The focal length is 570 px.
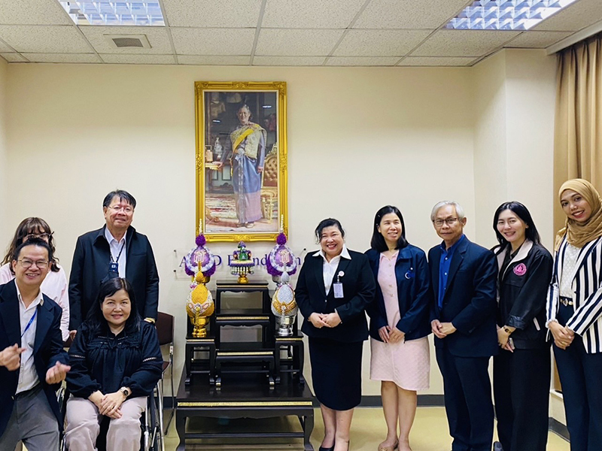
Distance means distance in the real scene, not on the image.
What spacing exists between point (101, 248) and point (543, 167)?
3.16 metres

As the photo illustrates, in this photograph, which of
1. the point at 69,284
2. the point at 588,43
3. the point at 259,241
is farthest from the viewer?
the point at 259,241

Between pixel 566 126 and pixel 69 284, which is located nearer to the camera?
pixel 69 284

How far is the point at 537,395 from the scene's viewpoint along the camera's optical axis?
304cm

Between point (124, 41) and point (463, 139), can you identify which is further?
point (463, 139)

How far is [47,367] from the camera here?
274cm

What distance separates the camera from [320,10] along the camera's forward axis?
11.3 ft

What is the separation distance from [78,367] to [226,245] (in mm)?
1907

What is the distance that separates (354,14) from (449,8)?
0.57 metres

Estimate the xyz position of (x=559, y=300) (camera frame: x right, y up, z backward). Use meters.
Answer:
(1.34, -0.39, -2.94)

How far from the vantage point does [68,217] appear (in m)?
4.52

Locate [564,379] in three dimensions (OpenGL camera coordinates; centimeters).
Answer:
(135, -79, -291)

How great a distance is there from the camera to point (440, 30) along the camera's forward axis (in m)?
3.83

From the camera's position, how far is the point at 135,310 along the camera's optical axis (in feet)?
9.90

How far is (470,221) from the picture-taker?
4.80m

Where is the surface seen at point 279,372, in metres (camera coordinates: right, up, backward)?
(-0.15, -1.05, -4.06)

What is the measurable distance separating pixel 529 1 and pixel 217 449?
3.49 metres

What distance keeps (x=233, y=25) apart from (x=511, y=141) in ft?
7.14

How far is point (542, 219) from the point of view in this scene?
4.23 meters

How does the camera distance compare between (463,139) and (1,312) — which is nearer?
(1,312)

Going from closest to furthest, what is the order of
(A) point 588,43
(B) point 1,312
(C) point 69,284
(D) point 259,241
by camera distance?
1. (B) point 1,312
2. (C) point 69,284
3. (A) point 588,43
4. (D) point 259,241

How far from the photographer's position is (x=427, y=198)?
475 cm

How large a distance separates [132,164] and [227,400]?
2.07 meters
